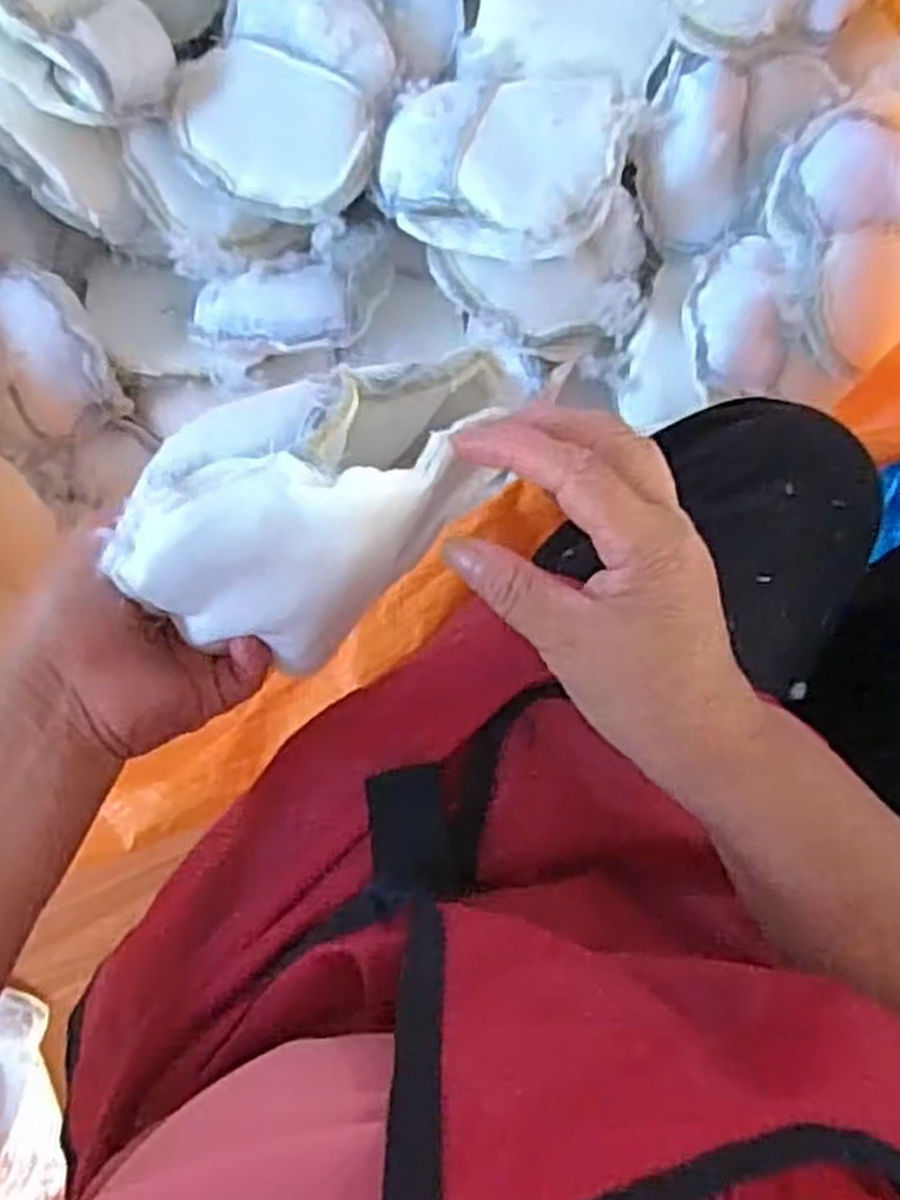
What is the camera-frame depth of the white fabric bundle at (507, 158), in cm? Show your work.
Opposite edges: (377, 169), (622, 169)
Actual span parallel to the image plane ≈ 17.1 cm
Span in the image = 622 - 377 = 245 px
Focal length ≈ 940 px
Depth = focal length × actual span / span in the image = 940 × 17.1 / 245 = 65.6 cm
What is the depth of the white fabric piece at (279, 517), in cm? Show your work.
Opposite edges: (193, 646), (483, 359)
Actual span parallel to the image plane ≈ 15.1 cm
Span in the image = √((483 - 193)² + (646 - 359)²) = 408 px
Depth = focal length × actual span / span in the image = 940 × 15.1 / 408 = 34.8 cm
